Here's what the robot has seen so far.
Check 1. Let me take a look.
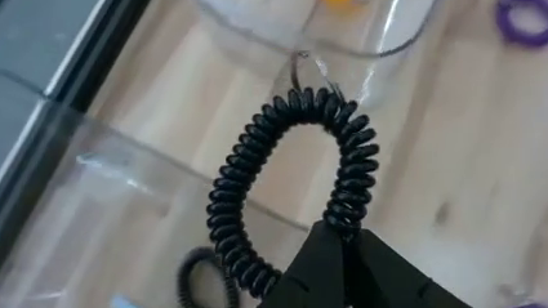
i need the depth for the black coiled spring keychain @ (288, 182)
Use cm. 33.2 cm.
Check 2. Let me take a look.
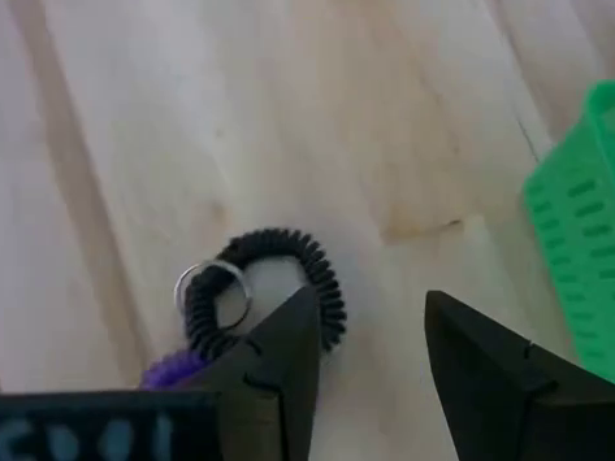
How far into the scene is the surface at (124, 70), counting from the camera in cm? 17.6 cm.
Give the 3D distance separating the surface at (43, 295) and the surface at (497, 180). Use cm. 18.1 cm.
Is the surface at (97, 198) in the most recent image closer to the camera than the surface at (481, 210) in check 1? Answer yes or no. Yes.
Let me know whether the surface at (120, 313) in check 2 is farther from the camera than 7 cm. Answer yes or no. Yes.
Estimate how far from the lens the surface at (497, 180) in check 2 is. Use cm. 17.8 cm.
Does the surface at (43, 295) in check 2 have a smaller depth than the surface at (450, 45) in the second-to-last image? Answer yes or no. Yes.
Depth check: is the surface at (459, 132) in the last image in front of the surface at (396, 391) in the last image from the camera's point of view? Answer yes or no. No.
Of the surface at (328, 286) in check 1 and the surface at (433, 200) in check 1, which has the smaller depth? The surface at (328, 286) in check 1.
